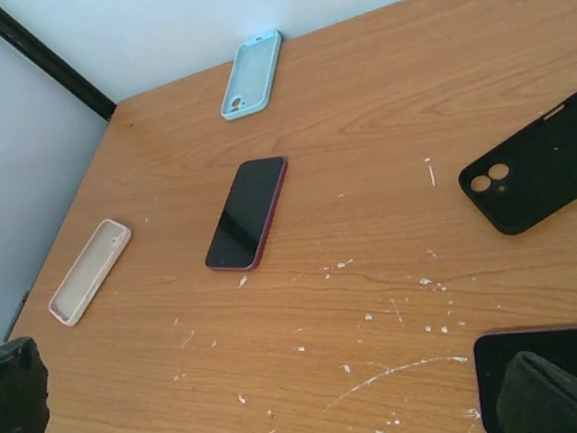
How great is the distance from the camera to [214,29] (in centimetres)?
71.6

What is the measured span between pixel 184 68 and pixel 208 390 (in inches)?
22.06

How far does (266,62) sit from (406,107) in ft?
0.846

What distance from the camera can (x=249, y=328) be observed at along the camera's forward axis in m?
0.467

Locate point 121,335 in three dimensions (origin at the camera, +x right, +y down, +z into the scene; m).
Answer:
(-0.201, 0.143, 0.561)

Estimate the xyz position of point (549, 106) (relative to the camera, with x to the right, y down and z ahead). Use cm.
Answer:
(22.8, -9.6, 41.6)

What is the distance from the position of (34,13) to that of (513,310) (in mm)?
832

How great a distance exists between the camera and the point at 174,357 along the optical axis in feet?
1.639

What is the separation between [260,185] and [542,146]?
0.957 ft

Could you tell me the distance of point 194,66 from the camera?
2.617 feet

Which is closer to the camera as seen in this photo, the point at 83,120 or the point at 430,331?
the point at 430,331

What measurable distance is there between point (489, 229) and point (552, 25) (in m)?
0.225

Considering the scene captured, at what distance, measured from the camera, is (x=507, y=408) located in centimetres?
9.6

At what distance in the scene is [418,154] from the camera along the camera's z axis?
46.5cm

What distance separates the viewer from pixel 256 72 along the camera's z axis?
0.680 metres

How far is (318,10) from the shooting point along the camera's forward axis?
64.8cm

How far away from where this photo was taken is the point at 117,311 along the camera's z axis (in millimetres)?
586

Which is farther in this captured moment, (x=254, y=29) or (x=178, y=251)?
(x=254, y=29)

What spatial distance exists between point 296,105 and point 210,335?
0.303 m

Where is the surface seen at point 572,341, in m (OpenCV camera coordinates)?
(0.186, 0.082, 0.316)

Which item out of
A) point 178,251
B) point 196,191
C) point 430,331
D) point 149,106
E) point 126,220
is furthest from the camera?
point 149,106

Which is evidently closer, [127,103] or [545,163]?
[545,163]

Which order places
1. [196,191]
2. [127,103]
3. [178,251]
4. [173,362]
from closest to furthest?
1. [173,362]
2. [178,251]
3. [196,191]
4. [127,103]
